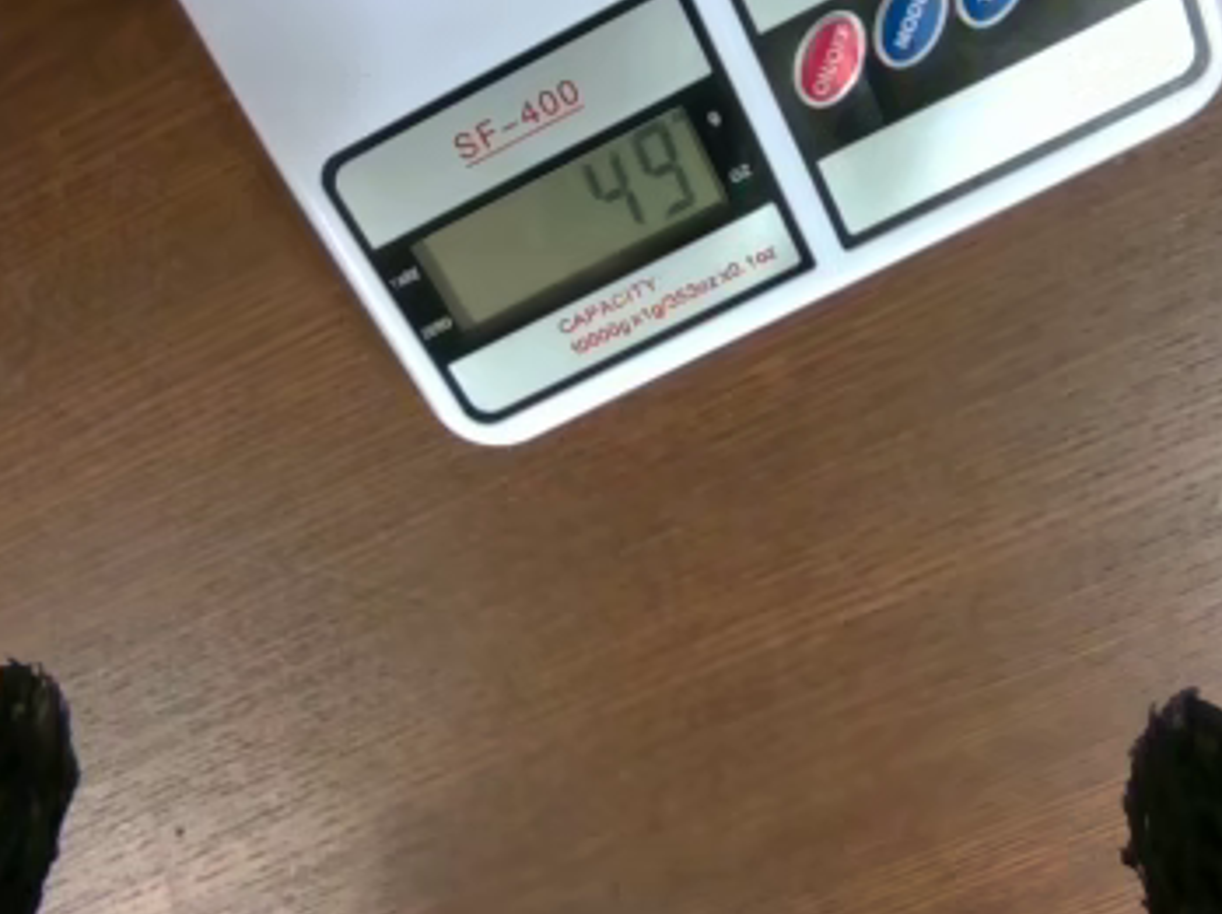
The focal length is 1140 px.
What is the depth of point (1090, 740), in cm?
24.4
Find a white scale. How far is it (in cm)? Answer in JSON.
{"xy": [670, 26], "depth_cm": 18.5}
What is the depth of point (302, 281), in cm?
21.9
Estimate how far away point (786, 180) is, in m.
0.195
